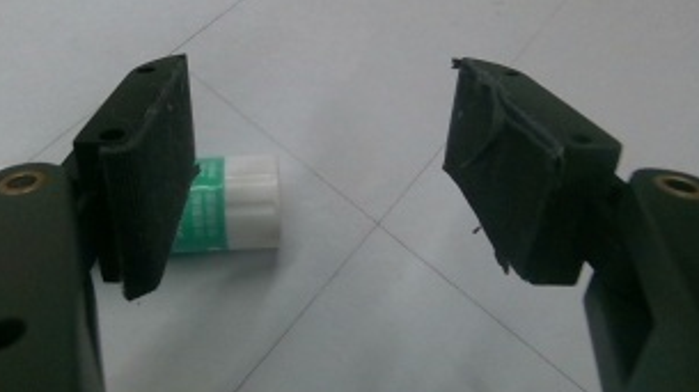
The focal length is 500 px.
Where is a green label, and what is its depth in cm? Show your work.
Location: (202, 237)
Edge pixels: (199, 161), (199, 251)
Size in pixels = 251 - 161 = 90 px
True size ≈ 2.3 cm
Distance from the camera = focal length × true size / size in pixels = 500 × 2.3 / 90 = 12.8 cm
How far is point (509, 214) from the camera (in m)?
0.090
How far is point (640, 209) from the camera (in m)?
0.069
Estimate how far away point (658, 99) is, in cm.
17.1
